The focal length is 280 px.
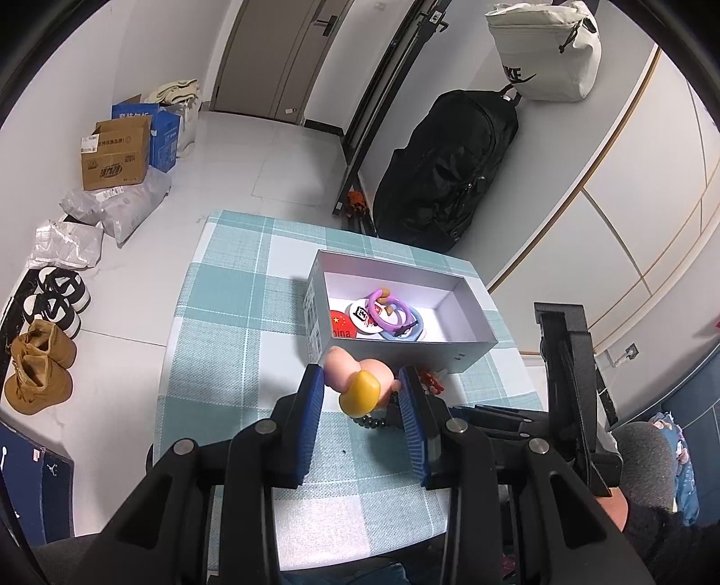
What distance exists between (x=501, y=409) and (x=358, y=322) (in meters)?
0.164

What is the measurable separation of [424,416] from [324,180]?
5.125ft

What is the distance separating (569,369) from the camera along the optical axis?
0.379ft

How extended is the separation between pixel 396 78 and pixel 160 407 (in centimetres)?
107.7

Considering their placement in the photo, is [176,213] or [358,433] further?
[176,213]

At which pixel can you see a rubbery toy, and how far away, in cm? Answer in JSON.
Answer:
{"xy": [360, 387], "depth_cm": 10.4}

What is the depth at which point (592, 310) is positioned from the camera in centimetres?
76.8

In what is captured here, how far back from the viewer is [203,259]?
25.9cm

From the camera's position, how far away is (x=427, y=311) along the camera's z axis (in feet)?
1.136

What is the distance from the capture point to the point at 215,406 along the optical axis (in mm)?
178

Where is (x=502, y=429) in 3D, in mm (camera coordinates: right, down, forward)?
(114, 97, 184)

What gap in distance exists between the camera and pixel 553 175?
384 mm

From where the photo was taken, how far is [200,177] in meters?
1.044

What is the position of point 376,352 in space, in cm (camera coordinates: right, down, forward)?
(1.4, 3.6, 21.6)

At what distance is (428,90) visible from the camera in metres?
0.812

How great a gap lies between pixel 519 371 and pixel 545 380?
1.010m

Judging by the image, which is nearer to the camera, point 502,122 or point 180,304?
point 180,304

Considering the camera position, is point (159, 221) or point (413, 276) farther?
point (159, 221)
